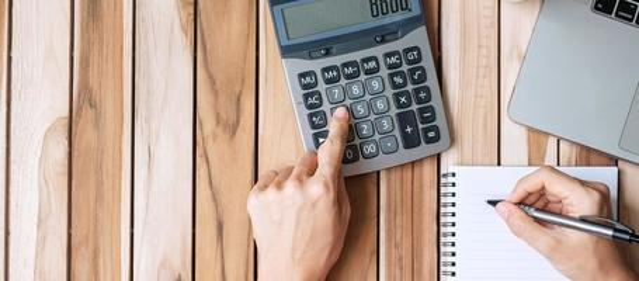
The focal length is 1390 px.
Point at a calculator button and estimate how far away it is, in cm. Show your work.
Pixel: (409, 129)
Edge pixels: (405, 111), (413, 148)
Span in pixels = sqrt((413 - 405)**2 + (148 - 111)**2) = 38 px
Real span ~ 3.6 cm
Depth = focal length * real span / span in pixels = 1390 * 3.6 / 38 = 131.7 cm
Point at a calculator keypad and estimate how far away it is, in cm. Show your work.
Pixel: (375, 103)
Edge pixels: (304, 99), (434, 108)
Span in pixels = sqrt((434 - 304)**2 + (108 - 99)**2) = 130 px
Real span ~ 12.6 cm
Depth = focal length * real span / span in pixels = 1390 * 12.6 / 130 = 134.7 cm
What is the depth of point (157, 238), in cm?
136.5
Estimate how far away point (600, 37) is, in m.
1.329
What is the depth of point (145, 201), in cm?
136.7
